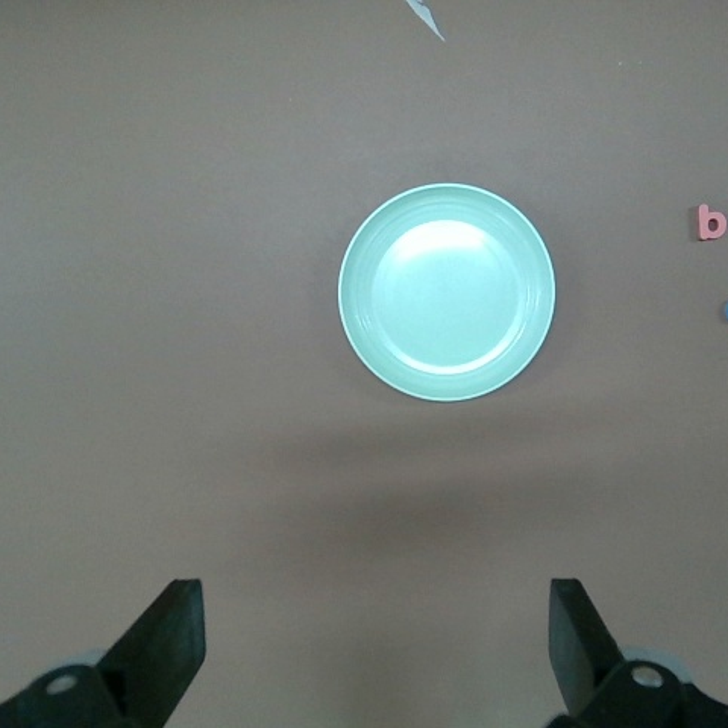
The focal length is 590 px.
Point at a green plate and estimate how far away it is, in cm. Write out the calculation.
Pixel: (446, 294)
Endpoints: (370, 368), (523, 215)
Span in the image = sqrt((523 - 370)^2 + (368 - 215)^2) = 216 px
Real span: about 19.7 cm
Depth = focal length * real span / span in the image = 590 * 19.7 / 216 = 53.8 cm
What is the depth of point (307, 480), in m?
0.589
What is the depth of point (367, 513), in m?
0.592
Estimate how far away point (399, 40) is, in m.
0.531
